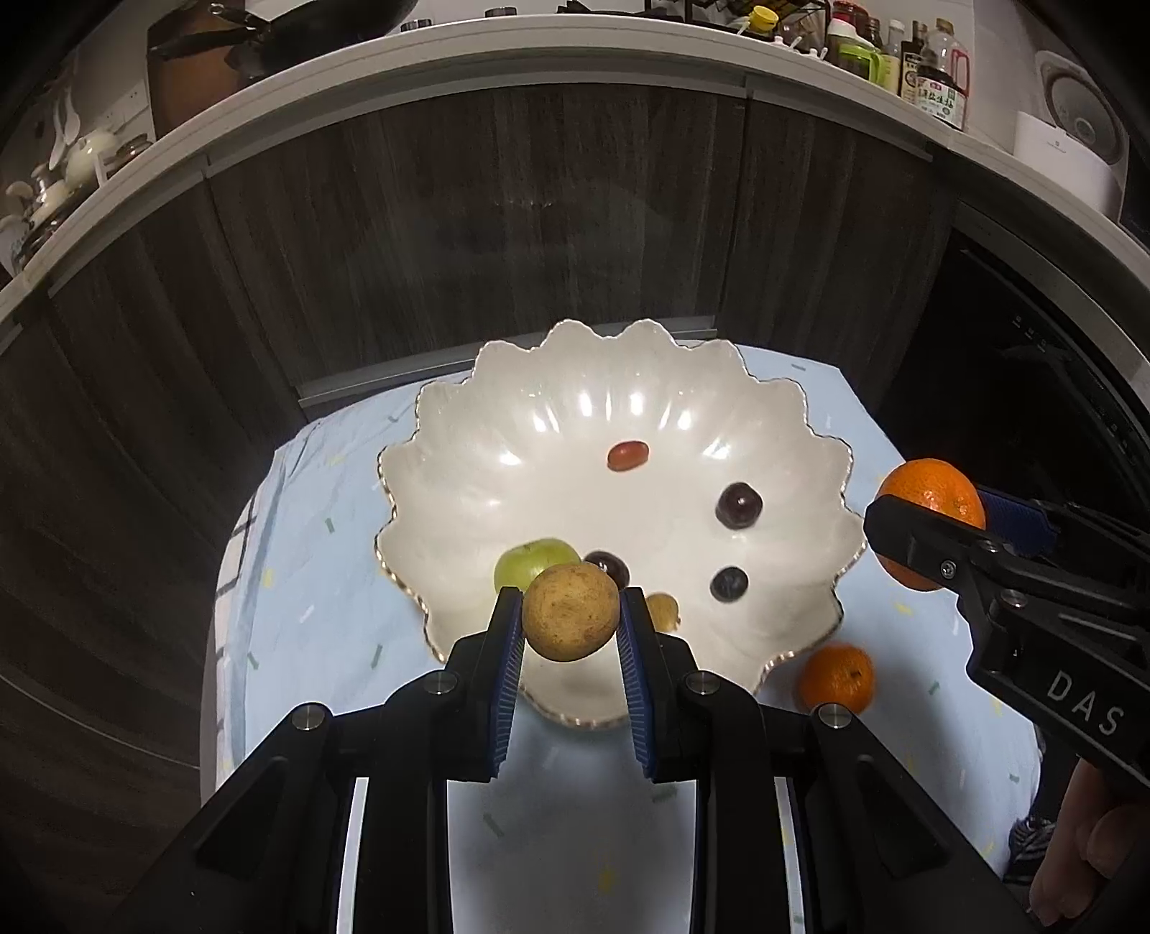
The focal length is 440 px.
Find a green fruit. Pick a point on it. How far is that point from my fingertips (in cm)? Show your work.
Where the fingertips would meet: at (568, 604), depth ~ 13.1 cm
Green fruit: at (517, 565), depth ~ 21.7 cm
Forward = object depth - fingertip depth = 21.7 - 13.1 = 8.6 cm
Right of the fingertips ~ -2.6 cm
Down from the fingertips ~ 0.4 cm
Straight-line distance = sqrt(forward**2 + right**2 + down**2) = sqrt(8.6**2 + (-2.6)**2 + 0.4**2) = 9.0 cm
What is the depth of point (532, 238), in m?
0.425
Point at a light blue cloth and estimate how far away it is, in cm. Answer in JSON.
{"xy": [568, 841], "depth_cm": 17.0}
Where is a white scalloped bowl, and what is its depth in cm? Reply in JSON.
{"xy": [501, 465], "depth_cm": 30.8}
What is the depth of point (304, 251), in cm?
36.2
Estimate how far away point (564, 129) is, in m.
0.332
